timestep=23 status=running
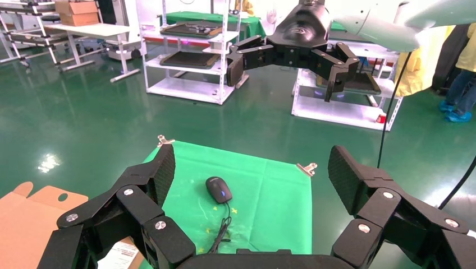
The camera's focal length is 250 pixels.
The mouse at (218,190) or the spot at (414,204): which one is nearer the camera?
the spot at (414,204)

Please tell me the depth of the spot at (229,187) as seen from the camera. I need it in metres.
0.8 m

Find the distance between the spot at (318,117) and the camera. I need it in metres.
2.6 m

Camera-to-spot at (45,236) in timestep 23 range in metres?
0.6 m

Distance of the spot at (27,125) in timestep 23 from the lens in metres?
2.3 m

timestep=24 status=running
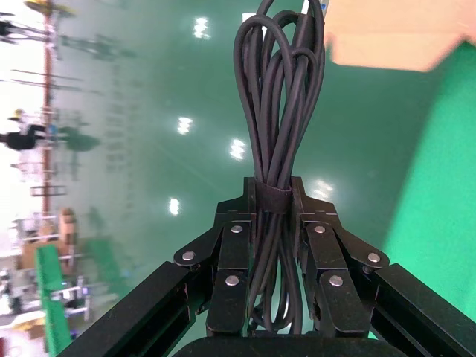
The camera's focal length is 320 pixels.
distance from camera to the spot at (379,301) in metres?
0.1 m

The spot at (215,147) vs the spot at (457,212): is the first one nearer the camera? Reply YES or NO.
NO

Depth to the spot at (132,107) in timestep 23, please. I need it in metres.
2.7 m

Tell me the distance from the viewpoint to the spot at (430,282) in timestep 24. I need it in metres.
0.4 m

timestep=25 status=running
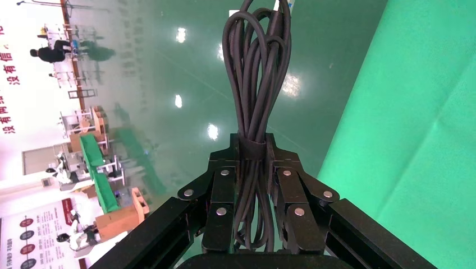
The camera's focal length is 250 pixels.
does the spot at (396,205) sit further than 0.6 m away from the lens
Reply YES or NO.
NO

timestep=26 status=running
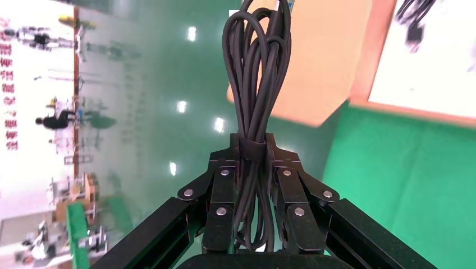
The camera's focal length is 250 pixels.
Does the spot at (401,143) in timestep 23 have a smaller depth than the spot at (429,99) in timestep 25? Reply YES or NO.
NO

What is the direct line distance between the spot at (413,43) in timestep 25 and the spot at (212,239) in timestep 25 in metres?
0.4 m

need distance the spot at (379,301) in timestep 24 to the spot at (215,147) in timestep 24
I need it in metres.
0.8 m

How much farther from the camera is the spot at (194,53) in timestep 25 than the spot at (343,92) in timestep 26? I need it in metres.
0.4 m

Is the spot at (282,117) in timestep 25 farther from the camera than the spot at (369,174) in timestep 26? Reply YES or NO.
YES

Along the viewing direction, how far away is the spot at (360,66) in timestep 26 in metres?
0.3 m

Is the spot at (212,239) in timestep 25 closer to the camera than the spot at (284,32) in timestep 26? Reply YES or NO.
YES

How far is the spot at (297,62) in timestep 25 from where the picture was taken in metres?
0.4 m

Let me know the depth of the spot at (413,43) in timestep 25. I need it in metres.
0.3 m

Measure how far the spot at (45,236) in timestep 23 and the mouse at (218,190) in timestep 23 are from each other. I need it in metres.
0.4 m

